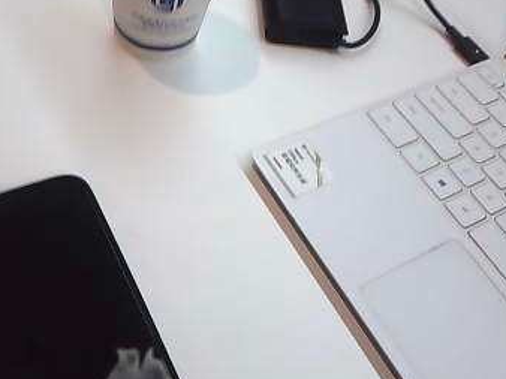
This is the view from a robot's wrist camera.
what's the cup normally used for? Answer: holding drinks
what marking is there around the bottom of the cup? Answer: a dark blue band
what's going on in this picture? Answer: it's a close view of a white desk with part of a laptop, a flat black device, a cup and a black box with a cable on it.
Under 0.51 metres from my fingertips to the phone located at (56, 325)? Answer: Yes
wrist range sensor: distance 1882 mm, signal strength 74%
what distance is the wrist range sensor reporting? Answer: 1882 mm
